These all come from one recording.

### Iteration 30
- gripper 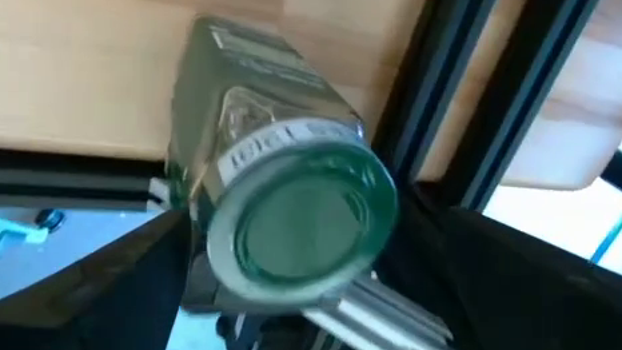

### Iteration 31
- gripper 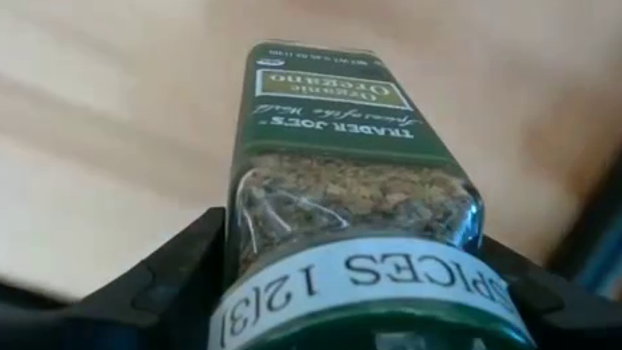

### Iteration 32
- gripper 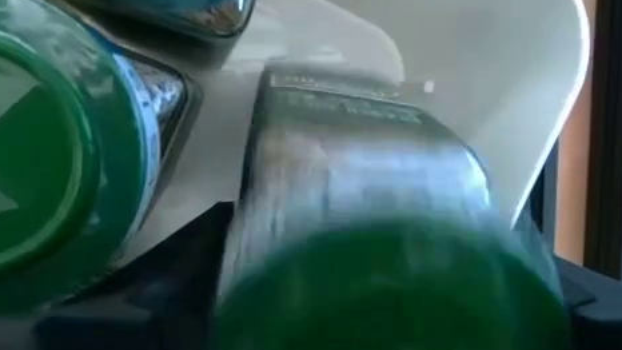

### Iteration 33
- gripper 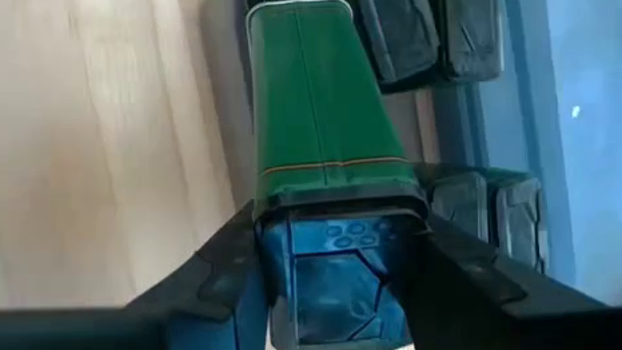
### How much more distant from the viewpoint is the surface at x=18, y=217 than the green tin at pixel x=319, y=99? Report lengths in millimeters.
Depth difference is 74 millimeters.

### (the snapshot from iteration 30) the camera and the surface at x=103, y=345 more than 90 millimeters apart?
no

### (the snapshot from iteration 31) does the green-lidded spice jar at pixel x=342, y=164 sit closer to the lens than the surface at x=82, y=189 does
yes

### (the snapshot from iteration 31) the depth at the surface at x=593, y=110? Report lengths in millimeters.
Depth: 201 millimeters.

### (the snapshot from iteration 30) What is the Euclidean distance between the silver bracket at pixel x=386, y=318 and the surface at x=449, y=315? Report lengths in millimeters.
Close to 25 millimeters.

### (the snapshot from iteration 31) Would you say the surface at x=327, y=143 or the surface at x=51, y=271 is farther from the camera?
I think the surface at x=51, y=271.

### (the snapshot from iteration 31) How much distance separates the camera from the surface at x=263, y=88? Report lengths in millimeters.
Looks like 104 millimeters.

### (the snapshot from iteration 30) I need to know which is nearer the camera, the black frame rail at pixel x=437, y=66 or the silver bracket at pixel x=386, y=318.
The silver bracket is closer to the camera.

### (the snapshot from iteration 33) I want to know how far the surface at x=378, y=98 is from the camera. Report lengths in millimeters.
Approximately 99 millimeters.

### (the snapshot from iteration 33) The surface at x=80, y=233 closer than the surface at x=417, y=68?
no

